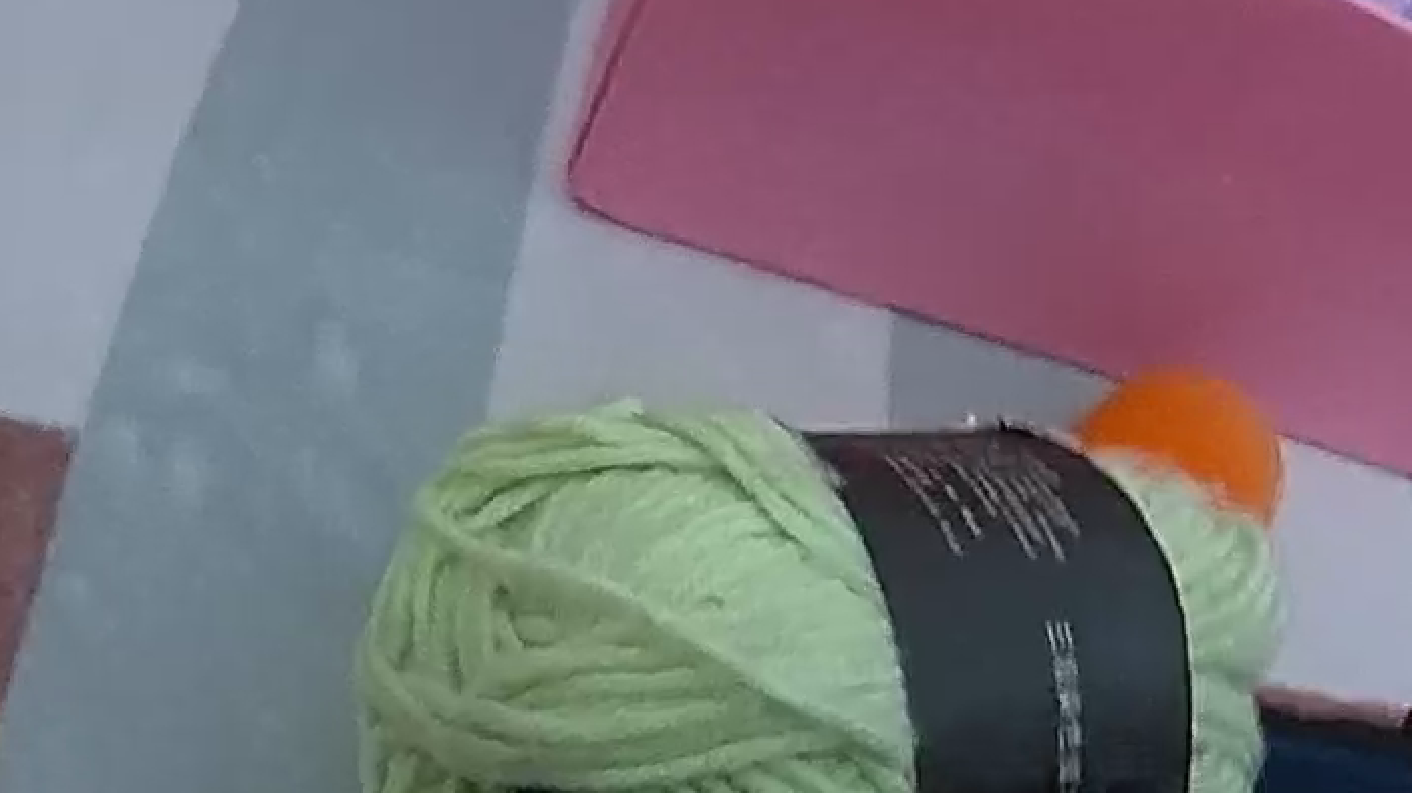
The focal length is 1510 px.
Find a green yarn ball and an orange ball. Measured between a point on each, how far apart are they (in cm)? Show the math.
Green yarn ball: at (631, 614), depth ≈ 13.5 cm
Orange ball: at (1235, 433), depth ≈ 25.9 cm
Offset across the image ≈ 9.2 cm
Depth offset = 25.9 - 13.5 = 12.4 cm
Straight-line distance = √(offset across the image² + depth offset²) = √(9.2² + 12.4²) = 15.4 cm
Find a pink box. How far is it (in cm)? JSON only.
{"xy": [899, 61], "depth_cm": 22.2}
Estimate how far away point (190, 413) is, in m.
0.223
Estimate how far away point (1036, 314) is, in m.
0.280
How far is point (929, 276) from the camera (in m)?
0.273
